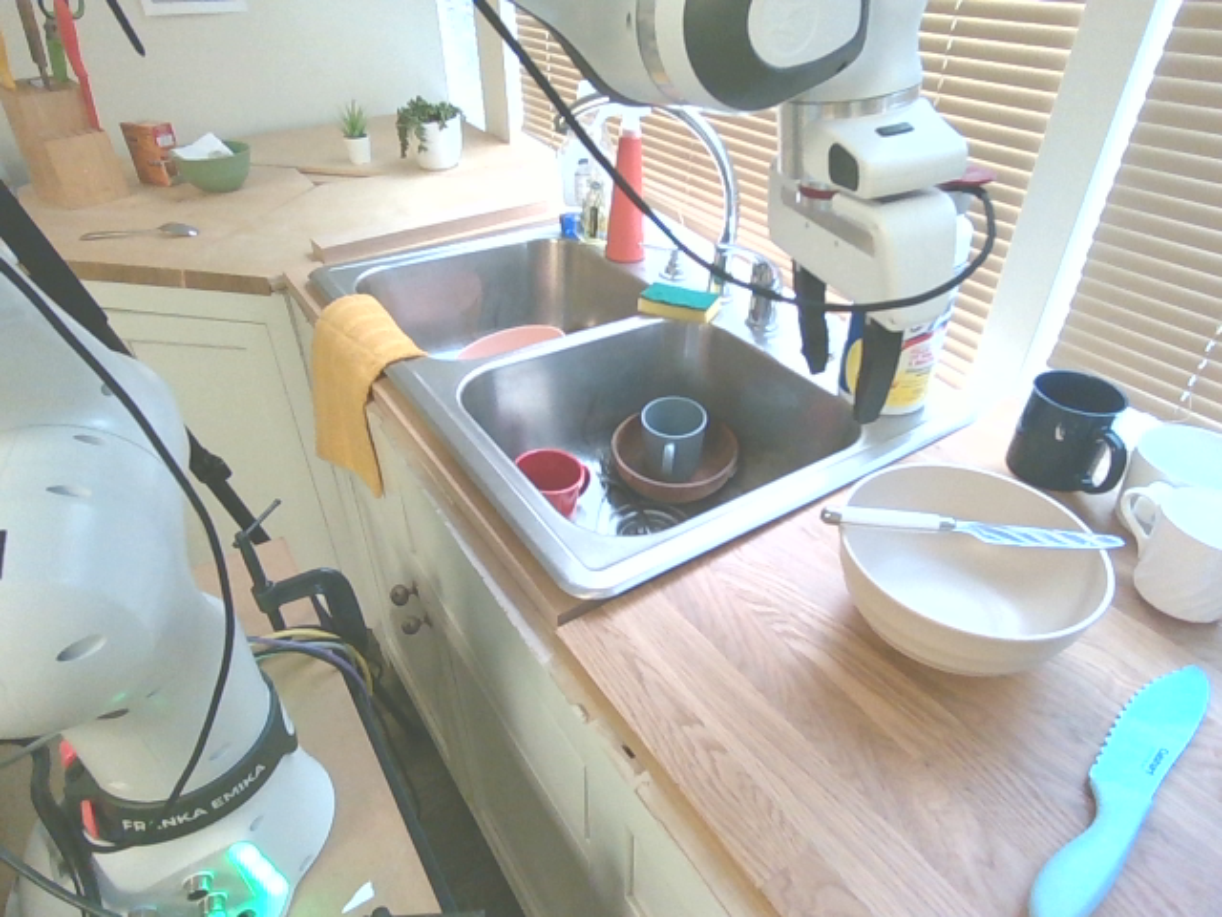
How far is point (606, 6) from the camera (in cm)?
43.0
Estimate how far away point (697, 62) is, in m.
0.38
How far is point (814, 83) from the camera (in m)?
0.40
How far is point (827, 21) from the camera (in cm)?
37.6
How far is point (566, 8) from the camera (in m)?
0.44
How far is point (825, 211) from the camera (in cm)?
50.8
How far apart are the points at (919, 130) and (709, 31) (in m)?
0.14
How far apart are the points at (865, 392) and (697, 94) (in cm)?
23.6
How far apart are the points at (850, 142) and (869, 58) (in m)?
0.04
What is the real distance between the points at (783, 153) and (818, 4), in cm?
11.7
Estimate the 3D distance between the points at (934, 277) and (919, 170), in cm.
6.1
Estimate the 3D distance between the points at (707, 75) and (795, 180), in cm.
17.7
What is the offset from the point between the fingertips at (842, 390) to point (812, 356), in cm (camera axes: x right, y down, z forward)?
-1.7, -3.0, 2.5
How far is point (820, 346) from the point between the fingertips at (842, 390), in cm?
4.5
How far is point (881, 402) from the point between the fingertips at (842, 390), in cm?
5.2
